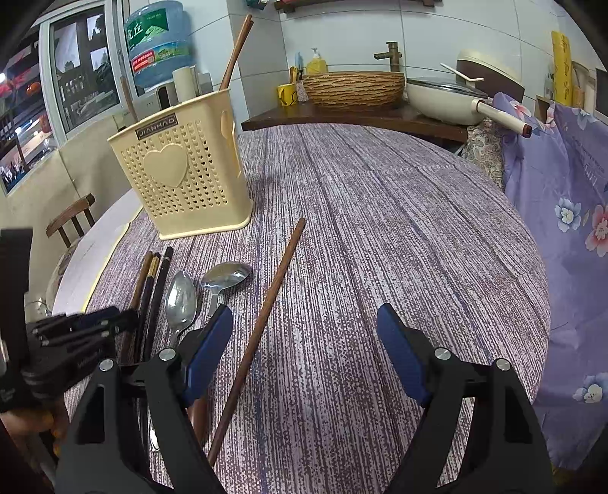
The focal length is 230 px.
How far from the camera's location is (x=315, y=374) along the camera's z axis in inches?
5.41

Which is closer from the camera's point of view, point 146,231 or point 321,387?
point 321,387

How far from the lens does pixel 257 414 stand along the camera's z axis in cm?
11.9

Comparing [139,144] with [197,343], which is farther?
[139,144]

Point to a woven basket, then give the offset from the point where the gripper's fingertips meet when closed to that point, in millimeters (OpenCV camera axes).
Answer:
(353,87), offset (149, -518, 457)

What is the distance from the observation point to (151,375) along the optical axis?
58 mm

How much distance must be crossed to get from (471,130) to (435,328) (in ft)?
2.18

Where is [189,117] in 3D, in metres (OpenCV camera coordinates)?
(-0.105, -0.116, 0.170)

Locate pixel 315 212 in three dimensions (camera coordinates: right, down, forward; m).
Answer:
(0.012, -0.038, 0.267)

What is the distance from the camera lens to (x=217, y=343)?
92 millimetres

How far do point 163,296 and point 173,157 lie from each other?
0.14 metres

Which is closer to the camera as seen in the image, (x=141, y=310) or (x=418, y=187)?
(x=141, y=310)

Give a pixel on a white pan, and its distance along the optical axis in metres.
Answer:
[448, 99], 0.456 metres

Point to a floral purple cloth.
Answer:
(562, 213)

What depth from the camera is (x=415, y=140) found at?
0.43 meters

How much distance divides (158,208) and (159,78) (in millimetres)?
790

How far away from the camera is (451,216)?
0.776 ft

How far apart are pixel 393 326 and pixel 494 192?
320 mm

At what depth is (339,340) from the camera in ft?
0.50

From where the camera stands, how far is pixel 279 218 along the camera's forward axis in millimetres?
268
